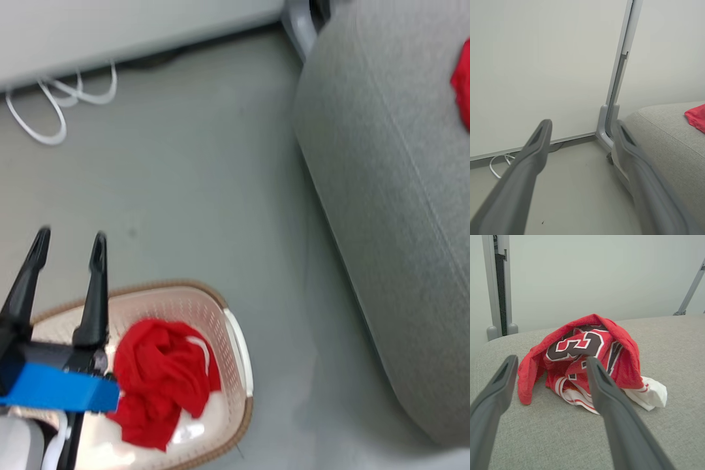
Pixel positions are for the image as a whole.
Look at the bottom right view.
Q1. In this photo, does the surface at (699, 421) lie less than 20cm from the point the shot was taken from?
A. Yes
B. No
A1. B

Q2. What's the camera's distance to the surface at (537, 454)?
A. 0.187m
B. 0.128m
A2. A

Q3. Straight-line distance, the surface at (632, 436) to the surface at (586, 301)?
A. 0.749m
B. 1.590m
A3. A

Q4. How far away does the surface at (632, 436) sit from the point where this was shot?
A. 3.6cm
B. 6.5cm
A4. B

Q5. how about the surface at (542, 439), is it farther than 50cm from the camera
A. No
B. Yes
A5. A

